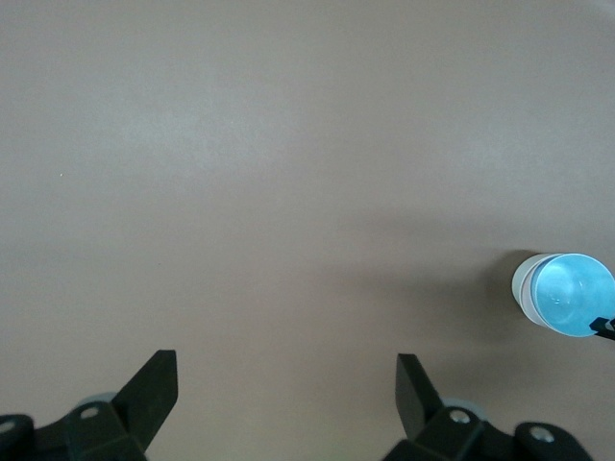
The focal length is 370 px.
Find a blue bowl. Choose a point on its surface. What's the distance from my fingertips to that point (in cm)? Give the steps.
Where the fingertips would meet: at (287, 375), depth ≈ 16.4 cm
Blue bowl: at (573, 296), depth ≈ 57.7 cm
Ahead = object depth − fingertip depth = 57.7 − 16.4 = 41.3 cm
Right of the fingertips ≈ 42.1 cm
Down from the fingertips ≈ 3.4 cm
Distance = √(ahead² + right² + down²) = √(41.3² + 42.1² + 3.4²) = 59.1 cm
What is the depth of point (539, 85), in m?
0.563
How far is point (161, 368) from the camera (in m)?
0.136
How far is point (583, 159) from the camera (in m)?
0.581
